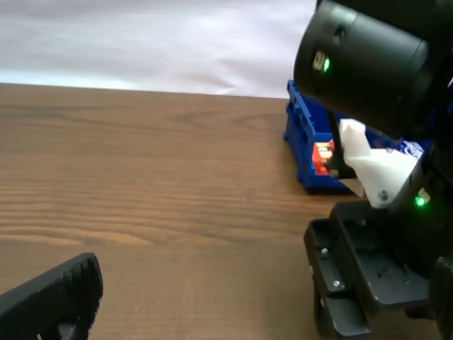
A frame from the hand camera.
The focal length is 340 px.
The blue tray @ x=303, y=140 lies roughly 310 mm from the fingertips.
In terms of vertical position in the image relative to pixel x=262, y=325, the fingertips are further up.
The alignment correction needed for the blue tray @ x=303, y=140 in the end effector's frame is 33 mm to the right and 93 mm down.
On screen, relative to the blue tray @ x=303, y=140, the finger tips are lower.
